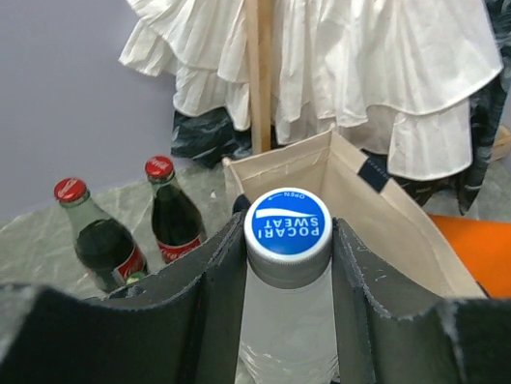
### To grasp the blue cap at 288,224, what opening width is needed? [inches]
Looks like 1.1 in.

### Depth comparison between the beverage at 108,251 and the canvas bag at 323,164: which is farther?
That would be the canvas bag.

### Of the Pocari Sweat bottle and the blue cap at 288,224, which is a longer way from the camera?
The Pocari Sweat bottle lies farther out.

